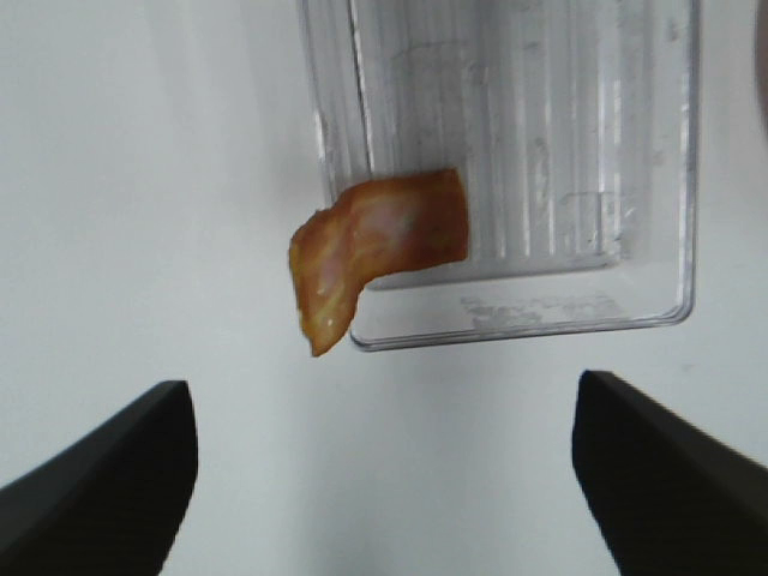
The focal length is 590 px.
[request] Could you work out how far sideways the hand has to go to line up with the bacon strip at 393,225 in inches?
[reply] Right: 0.3 in.
[request] Report the distance the bacon strip at 393,225 lies ahead of the fingertips along the gripper's heading. In inches, please.
[reply] 5.7 in.
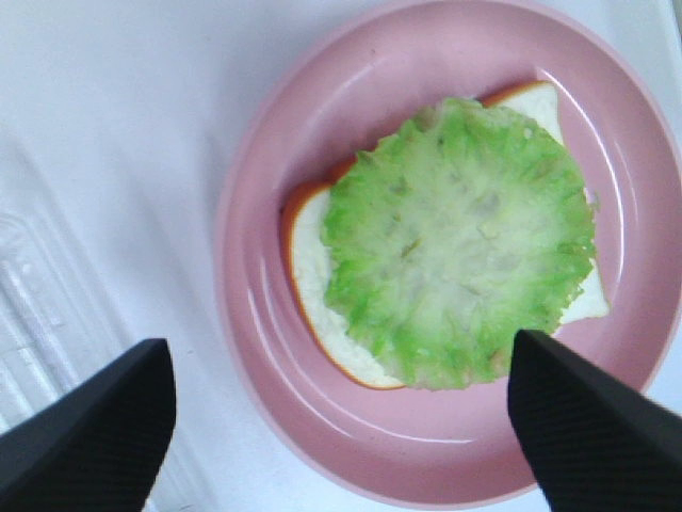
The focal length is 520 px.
[request] Could you work out how far sideways the hand has to go to line up with the pink plate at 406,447 in inches?
[reply] Right: 1.3 in.
[request] Report the distance the pink plate lies ahead of the fingertips along the gripper's heading. In inches, please.
[reply] 3.6 in.
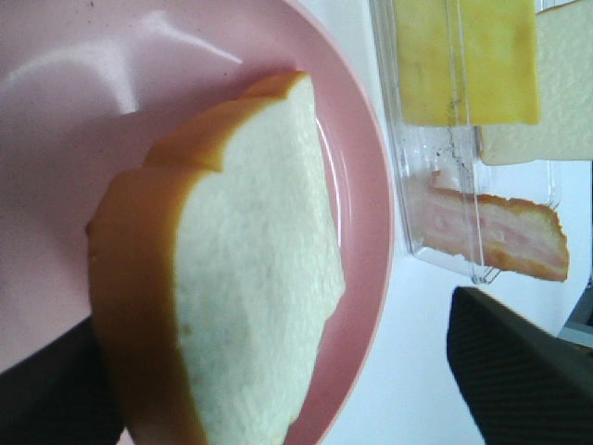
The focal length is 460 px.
[request] Could you work out how far sideways the hand has to go to line up with the bacon strip in inches?
[reply] Right: 4.6 in.
[request] Report the distance the pink plate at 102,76 lies ahead of the fingertips along the gripper's heading. In inches, please.
[reply] 2.1 in.
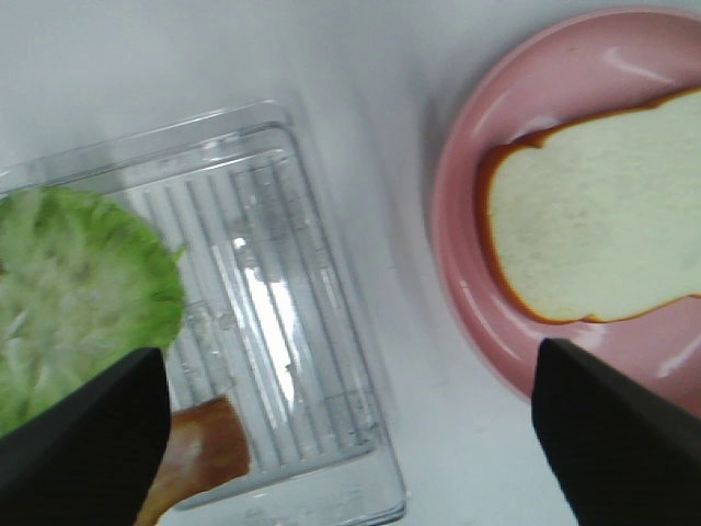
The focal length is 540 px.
[request] Could you work out how far sideways the hand has to go to line up with the pink plate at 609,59 in inches?
[reply] Right: 5.3 in.
[request] Report the distance the pink plate lies ahead of the fingertips along the gripper's heading. In inches, please.
[reply] 7.4 in.
